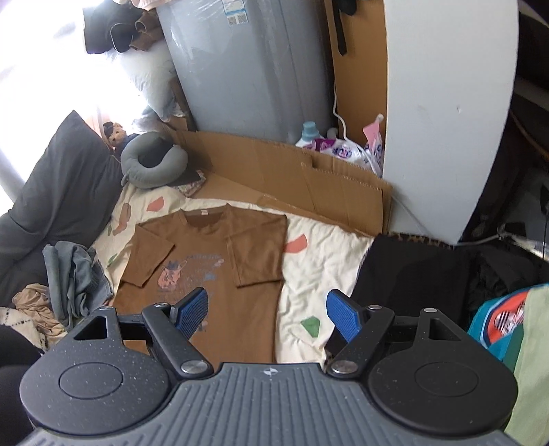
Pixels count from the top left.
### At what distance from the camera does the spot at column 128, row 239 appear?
Depth: 89 centimetres.

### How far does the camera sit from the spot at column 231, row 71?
About 67 centimetres from the camera.

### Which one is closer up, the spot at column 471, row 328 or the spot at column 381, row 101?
The spot at column 471, row 328, it seems.

